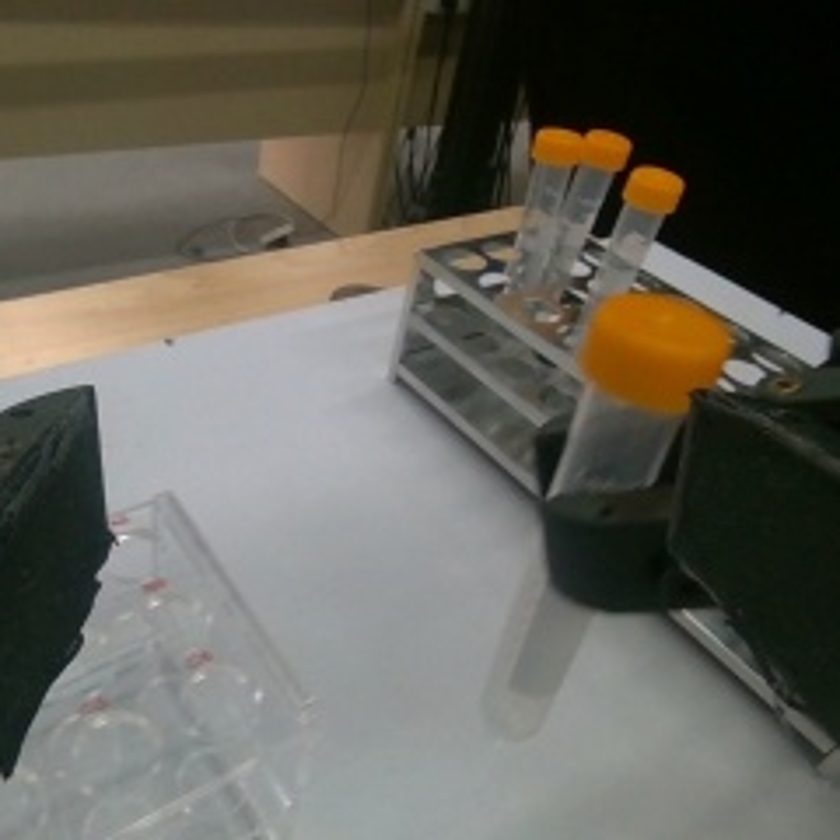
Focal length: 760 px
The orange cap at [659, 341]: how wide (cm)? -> 2.0
